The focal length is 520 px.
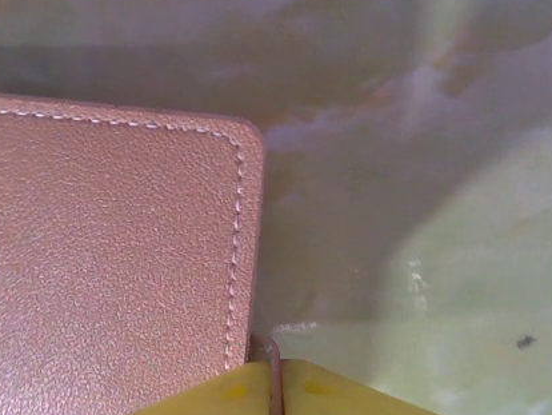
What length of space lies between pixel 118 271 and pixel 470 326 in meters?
0.073

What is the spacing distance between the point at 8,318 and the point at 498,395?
0.337 ft

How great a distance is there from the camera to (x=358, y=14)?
88mm

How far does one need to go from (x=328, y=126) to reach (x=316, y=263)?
28 mm

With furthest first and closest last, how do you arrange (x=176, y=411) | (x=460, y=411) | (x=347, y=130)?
(x=460, y=411) > (x=347, y=130) > (x=176, y=411)

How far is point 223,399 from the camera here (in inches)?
3.02

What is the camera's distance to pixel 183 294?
0.290ft

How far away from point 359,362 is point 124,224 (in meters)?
0.060

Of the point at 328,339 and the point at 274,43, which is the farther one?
the point at 328,339

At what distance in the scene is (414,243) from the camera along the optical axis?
0.342 feet

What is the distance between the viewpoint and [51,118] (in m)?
0.081

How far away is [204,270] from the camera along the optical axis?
88 millimetres

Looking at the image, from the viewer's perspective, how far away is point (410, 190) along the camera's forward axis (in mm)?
100

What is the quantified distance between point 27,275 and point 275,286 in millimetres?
46

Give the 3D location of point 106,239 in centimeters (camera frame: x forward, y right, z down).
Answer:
(8.5, -2.8, 0.5)

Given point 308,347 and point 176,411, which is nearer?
point 176,411

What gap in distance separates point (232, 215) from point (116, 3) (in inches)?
1.62

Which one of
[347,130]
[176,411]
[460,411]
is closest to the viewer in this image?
[176,411]

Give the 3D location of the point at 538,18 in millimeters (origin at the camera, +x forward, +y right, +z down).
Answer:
(90, 46, -33)

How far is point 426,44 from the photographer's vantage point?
91 millimetres

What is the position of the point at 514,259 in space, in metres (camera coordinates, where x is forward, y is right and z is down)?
(0.107, 0.048, 0.011)

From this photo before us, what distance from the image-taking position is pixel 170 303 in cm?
8.9

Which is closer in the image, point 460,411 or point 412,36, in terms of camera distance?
point 412,36
